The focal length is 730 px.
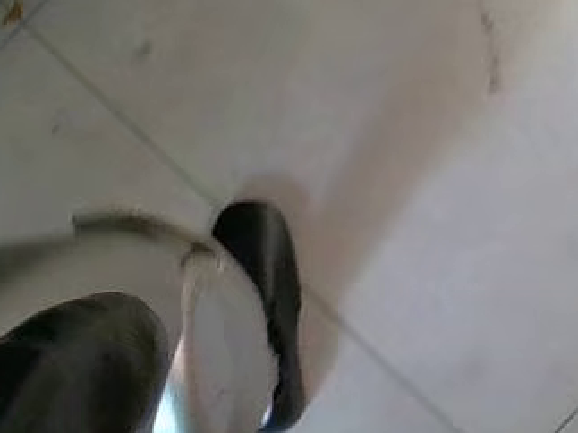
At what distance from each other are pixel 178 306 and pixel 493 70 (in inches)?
17.58

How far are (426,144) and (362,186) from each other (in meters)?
0.07

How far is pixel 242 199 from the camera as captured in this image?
62.6cm

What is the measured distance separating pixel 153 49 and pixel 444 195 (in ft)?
0.91

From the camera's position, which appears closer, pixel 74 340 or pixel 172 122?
pixel 74 340

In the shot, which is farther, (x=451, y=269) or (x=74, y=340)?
(x=451, y=269)

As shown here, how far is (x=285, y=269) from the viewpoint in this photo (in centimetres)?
59.7

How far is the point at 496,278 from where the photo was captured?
0.61 meters

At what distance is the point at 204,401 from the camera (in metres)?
0.28

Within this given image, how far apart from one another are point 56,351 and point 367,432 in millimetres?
584

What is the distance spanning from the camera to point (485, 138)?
611 mm

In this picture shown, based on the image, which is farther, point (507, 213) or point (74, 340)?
point (507, 213)

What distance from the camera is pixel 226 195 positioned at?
2.069 ft

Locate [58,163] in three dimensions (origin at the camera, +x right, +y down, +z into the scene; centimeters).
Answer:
(-19.9, -4.5, 64.2)

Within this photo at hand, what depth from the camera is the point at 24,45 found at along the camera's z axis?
2.093ft

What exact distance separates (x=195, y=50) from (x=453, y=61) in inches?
8.62

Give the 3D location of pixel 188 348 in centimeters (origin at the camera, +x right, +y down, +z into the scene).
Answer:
(-3.6, 4.8, 26.5)

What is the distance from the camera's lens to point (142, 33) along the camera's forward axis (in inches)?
24.80

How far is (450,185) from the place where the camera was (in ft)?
2.02

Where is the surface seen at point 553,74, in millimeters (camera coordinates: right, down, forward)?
(225, -121, 606)

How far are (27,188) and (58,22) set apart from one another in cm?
14.5
